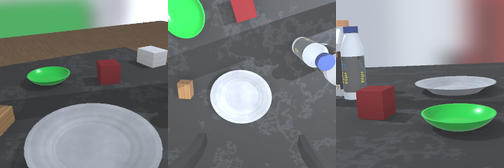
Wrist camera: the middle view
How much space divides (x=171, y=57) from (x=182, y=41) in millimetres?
55

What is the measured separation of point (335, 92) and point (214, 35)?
0.377 meters

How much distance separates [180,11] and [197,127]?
345 mm

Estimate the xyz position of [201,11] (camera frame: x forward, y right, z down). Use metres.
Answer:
(0.350, -0.114, -0.165)

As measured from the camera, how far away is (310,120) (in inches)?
19.69

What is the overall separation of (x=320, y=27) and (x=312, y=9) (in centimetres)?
4.8

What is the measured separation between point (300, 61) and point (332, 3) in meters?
0.148

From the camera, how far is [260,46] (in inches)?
15.72

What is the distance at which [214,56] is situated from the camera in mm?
408

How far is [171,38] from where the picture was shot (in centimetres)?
38.8

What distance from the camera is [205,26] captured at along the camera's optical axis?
1.238 ft

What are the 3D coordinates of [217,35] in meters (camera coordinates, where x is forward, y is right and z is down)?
(0.386, -0.085, -0.122)

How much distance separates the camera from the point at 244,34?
386mm

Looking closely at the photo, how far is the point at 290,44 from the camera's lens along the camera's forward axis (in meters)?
0.398

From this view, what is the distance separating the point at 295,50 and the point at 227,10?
0.186 metres

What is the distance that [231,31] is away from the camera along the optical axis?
38.3 centimetres

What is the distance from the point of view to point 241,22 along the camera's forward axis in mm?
374

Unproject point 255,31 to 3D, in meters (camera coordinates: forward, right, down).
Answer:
(0.383, 0.009, -0.131)
